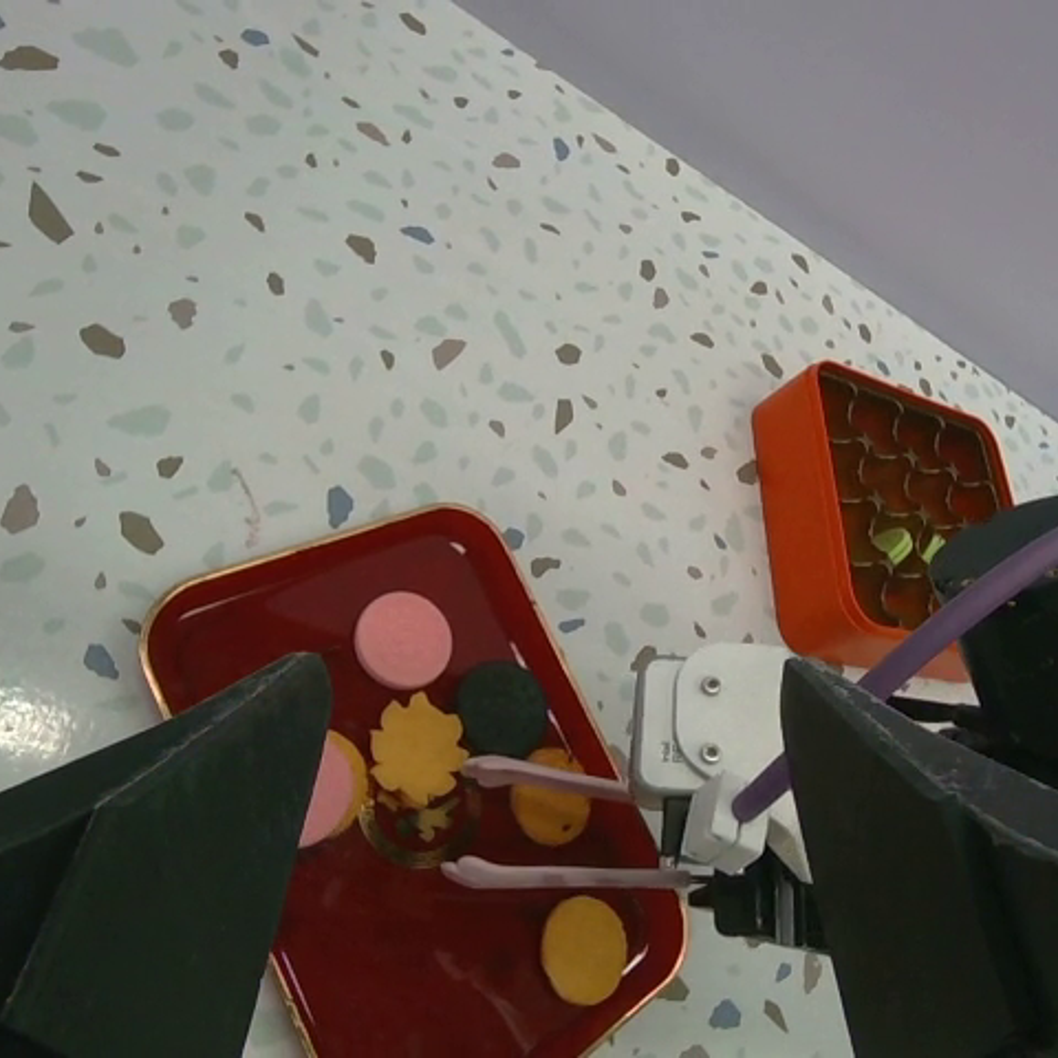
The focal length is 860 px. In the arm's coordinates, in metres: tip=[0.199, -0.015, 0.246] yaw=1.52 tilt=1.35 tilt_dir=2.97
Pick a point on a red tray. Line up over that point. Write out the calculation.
Red tray: pixel (397, 959)
Where the gripper would land: (275, 841)
Offset right in the image ≈ 0.053 m
Offset up in the image ≈ -0.041 m
Image right, in the arm's axes = (cos(yaw), sin(yaw)) = (cos(1.52), sin(1.52)) = (0.051, 0.999)
Image up, in the arm's axes = (-sin(yaw), cos(yaw)) = (-0.999, 0.051)
Move = offset right · image right + offset up · image up = 0.053 · (0.051, 0.999) + (-0.041) · (-0.999, 0.051) = (0.044, 0.051) m
New position = tip + move = (0.199, -0.015) + (0.044, 0.051) = (0.243, 0.036) m
Length of the move = √(0.044² + 0.051²) = 0.067 m
Already lined up (within 0.02 m)? 0.067 ≥ 0.02, so no
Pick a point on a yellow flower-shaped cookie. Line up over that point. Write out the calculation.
Yellow flower-shaped cookie: pixel (417, 750)
Where the gripper would land: (275, 841)
Offset right in the image ≈ 0.049 m
Offset up in the image ≈ 0.039 m
Image right, in the arm's axes = (cos(yaw), sin(yaw)) = (cos(1.52), sin(1.52)) = (0.051, 0.999)
Image up, in the arm's axes = (-sin(yaw), cos(yaw)) = (-0.999, 0.051)
Move = offset right · image right + offset up · image up = 0.049 · (0.051, 0.999) + 0.039 · (-0.999, 0.051) = (-0.036, 0.051) m
New position = tip + move = (0.199, -0.015) + (-0.036, 0.051) = (0.163, 0.036) m
Length of the move = √((-0.036)² + 0.051²) = 0.062 m
Already lined up (within 0.02 m)? 0.062 ≥ 0.02, so no
